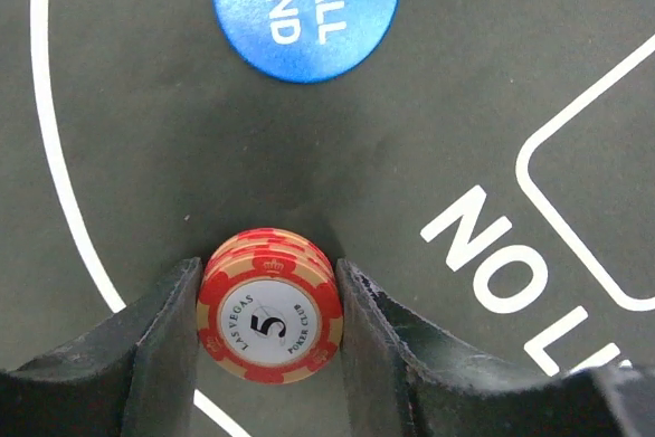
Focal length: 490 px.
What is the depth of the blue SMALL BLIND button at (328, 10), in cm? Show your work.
Actual span ≈ 4.7 cm
Edges: (214, 10), (395, 10)
Span in the image = 395 − 214 = 181 px
Distance from the camera = focal length × actual span ÷ span in the image = 490 × 4.7 ÷ 181 = 12.7 cm
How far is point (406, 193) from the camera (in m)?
0.144
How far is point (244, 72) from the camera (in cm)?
13.5
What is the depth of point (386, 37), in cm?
13.2
